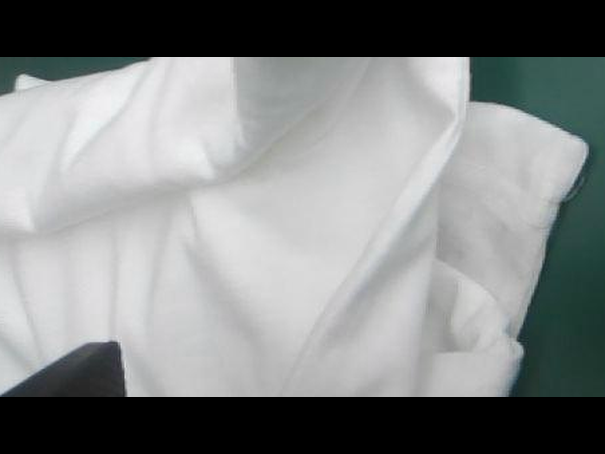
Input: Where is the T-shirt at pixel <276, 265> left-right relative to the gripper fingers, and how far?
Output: Left: 2.6 centimeters.
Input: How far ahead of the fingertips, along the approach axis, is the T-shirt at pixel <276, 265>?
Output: Around 5.6 centimeters.
